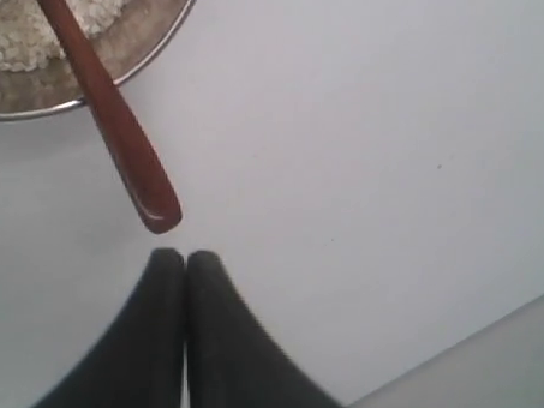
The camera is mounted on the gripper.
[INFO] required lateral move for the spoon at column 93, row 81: Left
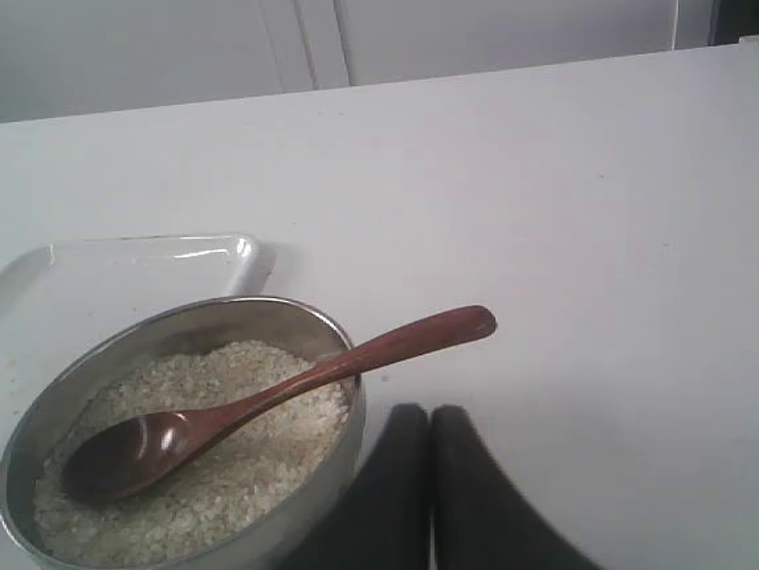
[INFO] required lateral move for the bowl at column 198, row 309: Left
